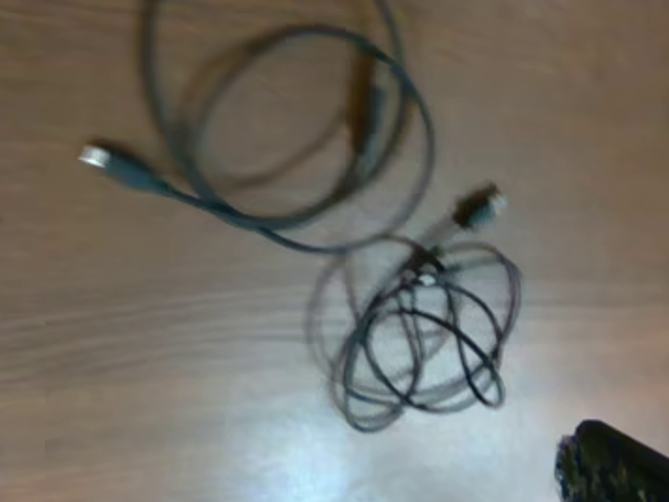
The distance from the camera to the spot at x=250, y=401 comes out to 35.4 centimetres.
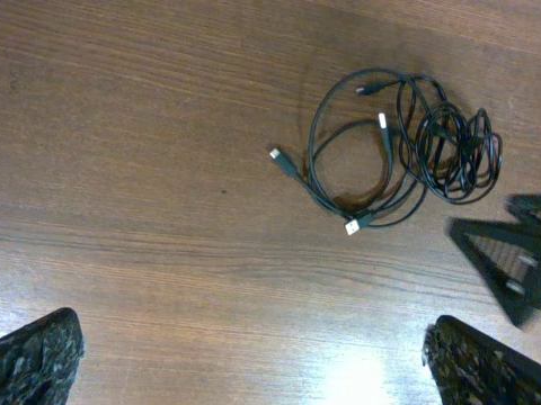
The distance from the camera to the spot at x=60, y=168 comes out to 33.5 centimetres.
